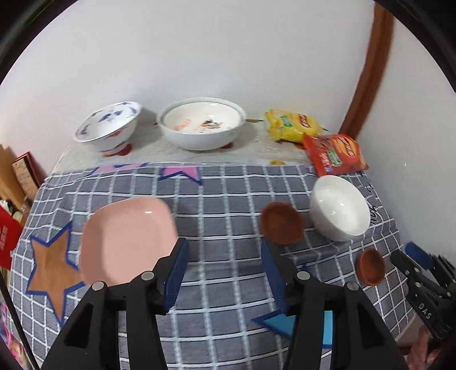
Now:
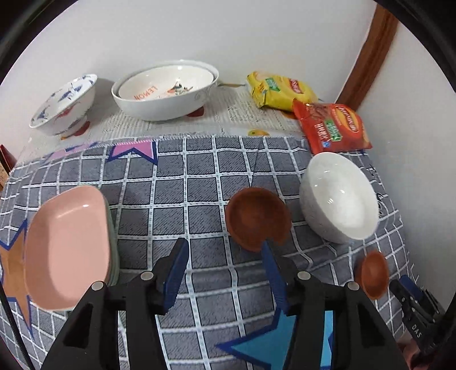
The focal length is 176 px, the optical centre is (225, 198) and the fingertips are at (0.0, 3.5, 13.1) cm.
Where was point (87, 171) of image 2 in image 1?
[141, 186]
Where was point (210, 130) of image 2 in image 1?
[241, 160]
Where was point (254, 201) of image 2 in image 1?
[277, 213]
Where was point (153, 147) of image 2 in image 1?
[197, 171]
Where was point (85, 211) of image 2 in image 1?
[145, 217]
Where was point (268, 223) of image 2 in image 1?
[287, 229]
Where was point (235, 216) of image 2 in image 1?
[265, 222]
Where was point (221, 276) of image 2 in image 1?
[256, 265]
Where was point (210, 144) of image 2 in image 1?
[242, 171]
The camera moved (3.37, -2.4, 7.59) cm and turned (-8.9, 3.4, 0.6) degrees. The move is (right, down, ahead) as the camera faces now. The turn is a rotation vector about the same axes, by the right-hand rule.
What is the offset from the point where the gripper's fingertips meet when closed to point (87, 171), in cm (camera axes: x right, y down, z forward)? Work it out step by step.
Same point in image 1: (141, 186)
Lens distortion: too large to triangulate
Estimated depth ≈ 19.8 cm
Right of the camera ≈ -20.2 cm
Down from the camera ≈ -3.9 cm
From the fingertips = (right, down, depth) - fingertips = (-20.2, -3.9, 19.8) - (0.0, 3.5, 13.1) = (-20.2, -7.4, 6.7) cm
Is that point where the fingertips would close? no
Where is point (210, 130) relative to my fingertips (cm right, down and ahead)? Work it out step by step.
Same point in image 1: (241, 160)
Lens distortion: too large to triangulate
Estimated depth ≈ 25.9 cm
Right of the camera ≈ -2.3 cm
Down from the camera ≈ -10.6 cm
From the fingertips = (right, down, depth) - fingertips = (-2.3, -10.6, 25.9) - (0.0, 3.5, 13.1) = (-2.3, -14.1, 12.8) cm
Is that point where the fingertips would close? no
